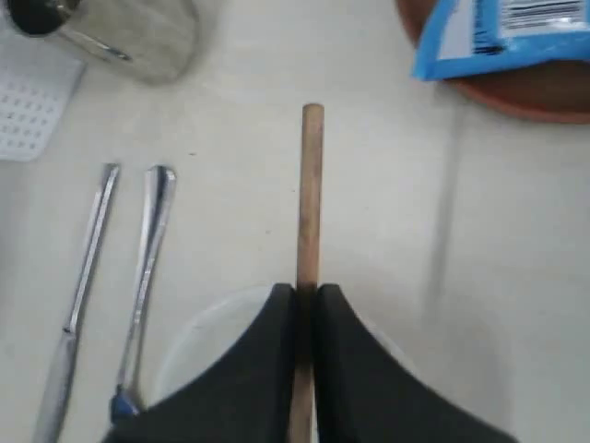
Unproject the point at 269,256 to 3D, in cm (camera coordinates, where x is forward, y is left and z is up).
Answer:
(24.2, 1.3, -2.8)

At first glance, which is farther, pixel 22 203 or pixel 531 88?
pixel 22 203

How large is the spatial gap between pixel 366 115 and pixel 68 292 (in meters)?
0.220

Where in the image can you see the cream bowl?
[204, 342]

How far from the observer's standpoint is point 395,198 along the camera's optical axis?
0.217 meters

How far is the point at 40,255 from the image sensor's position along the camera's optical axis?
12.29 inches

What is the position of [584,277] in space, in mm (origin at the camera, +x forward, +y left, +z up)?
(184, -116, -30)

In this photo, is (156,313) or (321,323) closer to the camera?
(321,323)

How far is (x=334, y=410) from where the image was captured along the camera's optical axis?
0.067 metres

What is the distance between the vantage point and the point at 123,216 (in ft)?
0.936

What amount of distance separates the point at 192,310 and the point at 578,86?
8.47 inches

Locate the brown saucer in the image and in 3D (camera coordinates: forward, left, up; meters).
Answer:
(535,92), at (0.184, -0.097, 0.044)

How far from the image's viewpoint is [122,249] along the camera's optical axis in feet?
0.930

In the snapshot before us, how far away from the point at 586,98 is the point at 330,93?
4.42 inches

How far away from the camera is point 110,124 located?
0.296 metres

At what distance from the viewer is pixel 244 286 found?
0.247m

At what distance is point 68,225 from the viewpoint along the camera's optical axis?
0.996 ft

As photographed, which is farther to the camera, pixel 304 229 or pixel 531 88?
pixel 531 88

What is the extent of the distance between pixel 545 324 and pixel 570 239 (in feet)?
0.119
